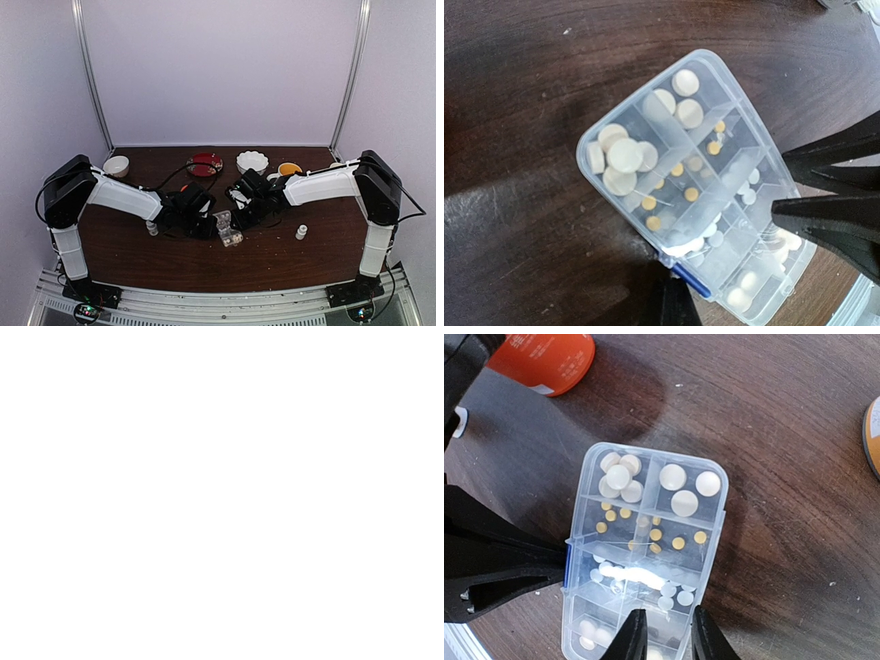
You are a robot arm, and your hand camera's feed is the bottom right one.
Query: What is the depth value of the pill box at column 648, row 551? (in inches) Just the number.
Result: 4.3
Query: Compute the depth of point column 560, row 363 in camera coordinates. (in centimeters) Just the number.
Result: 10.6
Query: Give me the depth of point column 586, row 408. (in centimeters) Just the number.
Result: 12.7
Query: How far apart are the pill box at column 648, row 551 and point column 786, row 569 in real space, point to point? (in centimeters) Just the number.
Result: 6.8
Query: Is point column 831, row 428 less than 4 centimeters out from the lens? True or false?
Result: False
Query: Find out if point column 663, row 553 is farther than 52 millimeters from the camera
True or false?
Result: True
